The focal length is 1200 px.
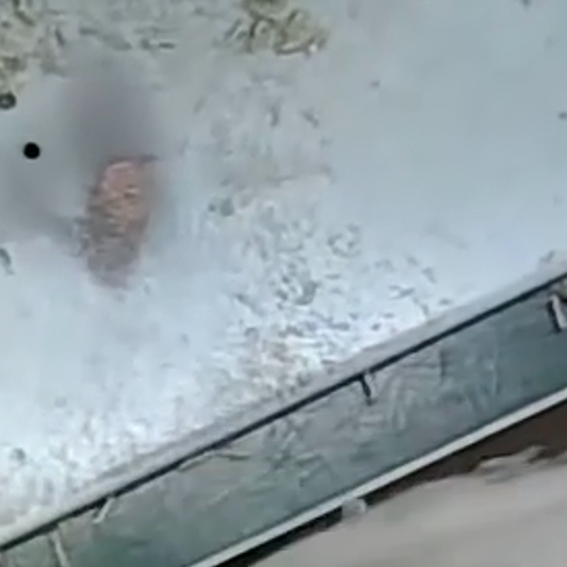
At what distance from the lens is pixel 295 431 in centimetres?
26.2

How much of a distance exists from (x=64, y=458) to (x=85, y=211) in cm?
5.3

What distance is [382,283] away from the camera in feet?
0.856

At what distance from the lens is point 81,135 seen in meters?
0.257

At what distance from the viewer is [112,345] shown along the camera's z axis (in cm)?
24.7

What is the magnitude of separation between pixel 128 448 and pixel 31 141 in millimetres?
69

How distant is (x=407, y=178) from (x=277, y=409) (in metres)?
0.060

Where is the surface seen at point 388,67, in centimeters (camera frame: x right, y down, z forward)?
(2.3, -4.8, 27.5)

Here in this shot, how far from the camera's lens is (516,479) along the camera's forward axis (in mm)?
163

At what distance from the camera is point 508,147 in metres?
0.276

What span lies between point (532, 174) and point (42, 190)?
4.28 inches

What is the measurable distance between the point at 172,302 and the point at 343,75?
0.212 feet

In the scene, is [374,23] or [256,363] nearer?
[256,363]

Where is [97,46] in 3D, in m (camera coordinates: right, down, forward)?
(-0.040, -0.051, 0.264)

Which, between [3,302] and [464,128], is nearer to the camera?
[3,302]

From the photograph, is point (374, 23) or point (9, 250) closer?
point (9, 250)

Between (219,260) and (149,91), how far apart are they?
1.59 inches

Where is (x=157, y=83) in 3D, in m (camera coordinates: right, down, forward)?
(-0.027, -0.043, 0.264)

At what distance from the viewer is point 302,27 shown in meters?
0.272

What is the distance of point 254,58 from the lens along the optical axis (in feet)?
0.882

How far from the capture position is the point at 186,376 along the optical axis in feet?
0.814
